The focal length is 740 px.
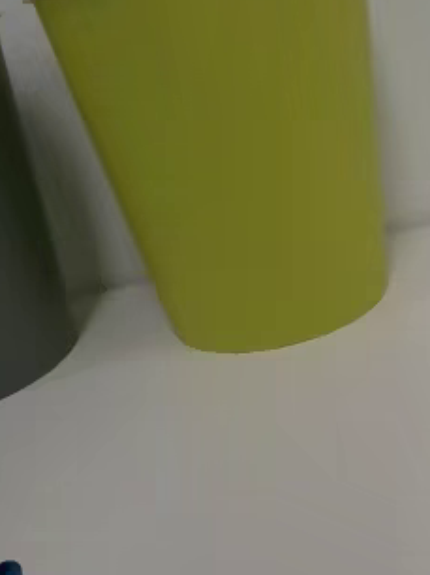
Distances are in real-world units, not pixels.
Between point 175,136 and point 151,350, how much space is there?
0.525ft

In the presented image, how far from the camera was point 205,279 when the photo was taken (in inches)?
18.13

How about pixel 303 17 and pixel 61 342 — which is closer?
pixel 303 17

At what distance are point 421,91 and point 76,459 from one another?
374 mm

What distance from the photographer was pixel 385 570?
26.7cm

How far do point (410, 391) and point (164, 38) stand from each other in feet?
0.732

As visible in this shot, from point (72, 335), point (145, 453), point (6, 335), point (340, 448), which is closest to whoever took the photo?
point (340, 448)

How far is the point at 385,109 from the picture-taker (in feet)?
1.888

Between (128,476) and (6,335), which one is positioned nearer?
(128,476)

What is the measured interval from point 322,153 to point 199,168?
71 mm

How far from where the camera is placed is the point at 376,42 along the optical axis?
0.556m

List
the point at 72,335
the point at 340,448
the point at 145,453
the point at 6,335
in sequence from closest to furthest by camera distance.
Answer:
the point at 340,448 → the point at 145,453 → the point at 6,335 → the point at 72,335

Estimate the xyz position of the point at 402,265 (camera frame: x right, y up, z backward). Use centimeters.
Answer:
(13.7, 1.5, -53.9)

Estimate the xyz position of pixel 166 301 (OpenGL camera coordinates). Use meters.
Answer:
(-0.033, -0.011, -0.508)

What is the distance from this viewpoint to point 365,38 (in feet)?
1.462

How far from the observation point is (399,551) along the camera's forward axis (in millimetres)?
274

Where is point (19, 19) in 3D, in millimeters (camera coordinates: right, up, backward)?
(-144, 197, -572)

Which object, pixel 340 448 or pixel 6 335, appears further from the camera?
pixel 6 335

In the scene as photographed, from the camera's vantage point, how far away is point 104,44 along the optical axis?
0.407 m

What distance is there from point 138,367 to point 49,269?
100 millimetres

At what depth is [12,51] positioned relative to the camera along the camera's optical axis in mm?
581

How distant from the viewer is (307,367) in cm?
43.2

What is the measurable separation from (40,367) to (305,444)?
23.2 cm
